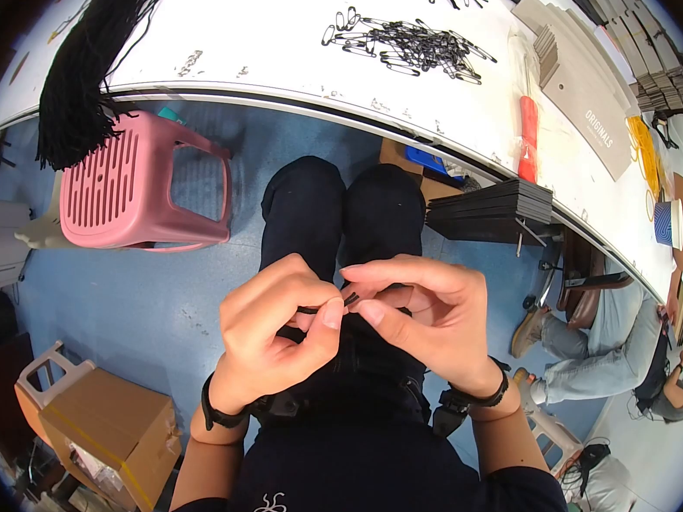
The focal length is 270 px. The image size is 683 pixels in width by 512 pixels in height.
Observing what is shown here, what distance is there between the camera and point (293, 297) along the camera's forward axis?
0.129 m

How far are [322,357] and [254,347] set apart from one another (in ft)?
0.117

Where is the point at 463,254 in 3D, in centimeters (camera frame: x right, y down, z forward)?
(45.4, -0.9, 92.8)

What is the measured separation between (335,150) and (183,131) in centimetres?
50.1

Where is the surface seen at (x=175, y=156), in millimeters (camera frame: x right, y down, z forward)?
(-578, -352, 757)

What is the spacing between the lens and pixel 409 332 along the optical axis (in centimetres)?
14.3

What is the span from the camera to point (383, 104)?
0.119 m

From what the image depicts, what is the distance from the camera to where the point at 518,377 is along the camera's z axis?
755 millimetres

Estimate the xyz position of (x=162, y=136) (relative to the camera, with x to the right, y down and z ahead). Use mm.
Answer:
(-350, -237, 398)

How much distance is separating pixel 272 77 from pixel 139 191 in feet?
1.339

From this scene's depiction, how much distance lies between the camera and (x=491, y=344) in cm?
101.4

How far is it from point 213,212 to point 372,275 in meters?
0.800

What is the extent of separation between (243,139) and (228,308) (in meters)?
0.837

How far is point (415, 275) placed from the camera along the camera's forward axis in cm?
14.7

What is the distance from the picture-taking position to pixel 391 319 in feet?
0.478

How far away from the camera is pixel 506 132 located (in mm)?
127

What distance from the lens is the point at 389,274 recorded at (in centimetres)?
14.6
